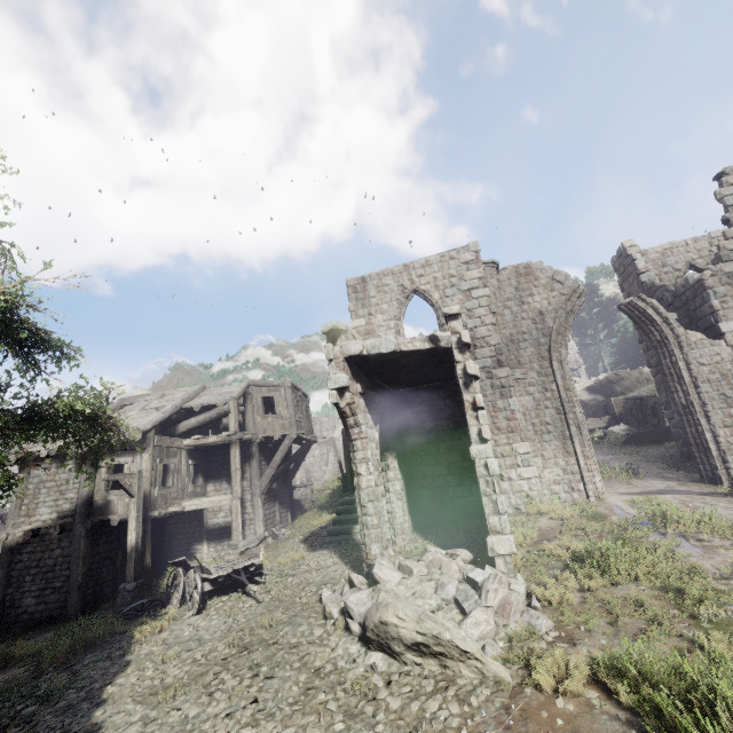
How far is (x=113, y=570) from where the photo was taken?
48.0 ft

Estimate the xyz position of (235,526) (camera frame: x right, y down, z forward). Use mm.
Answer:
(-5616, 6842, 15695)

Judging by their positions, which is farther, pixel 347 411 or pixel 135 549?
pixel 135 549

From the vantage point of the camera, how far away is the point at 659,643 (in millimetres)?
5273

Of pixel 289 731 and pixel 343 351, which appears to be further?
pixel 343 351

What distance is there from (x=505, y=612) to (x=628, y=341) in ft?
214

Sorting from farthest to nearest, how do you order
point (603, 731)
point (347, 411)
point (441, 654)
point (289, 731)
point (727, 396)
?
point (727, 396)
point (347, 411)
point (441, 654)
point (289, 731)
point (603, 731)

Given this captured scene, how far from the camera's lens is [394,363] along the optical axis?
11.1 meters

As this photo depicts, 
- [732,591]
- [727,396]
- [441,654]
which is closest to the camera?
[441,654]

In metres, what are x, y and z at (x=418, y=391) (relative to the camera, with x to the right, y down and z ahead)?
(2.12, 1.00, 14.88)

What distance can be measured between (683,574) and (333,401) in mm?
7457

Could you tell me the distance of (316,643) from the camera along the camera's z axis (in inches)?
274

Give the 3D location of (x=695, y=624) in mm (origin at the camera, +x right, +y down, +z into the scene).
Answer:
(4959, 3890, 5520)

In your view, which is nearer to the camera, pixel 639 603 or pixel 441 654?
pixel 441 654

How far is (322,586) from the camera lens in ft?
32.2

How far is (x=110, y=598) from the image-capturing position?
13.6 meters

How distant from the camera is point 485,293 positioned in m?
14.8

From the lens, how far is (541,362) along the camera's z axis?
14.1 m

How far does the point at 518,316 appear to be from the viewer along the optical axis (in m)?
14.7

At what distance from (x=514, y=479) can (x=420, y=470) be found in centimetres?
337

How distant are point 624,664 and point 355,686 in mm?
3609

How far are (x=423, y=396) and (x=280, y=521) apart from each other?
11.7 metres

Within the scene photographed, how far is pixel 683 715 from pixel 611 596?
3303mm
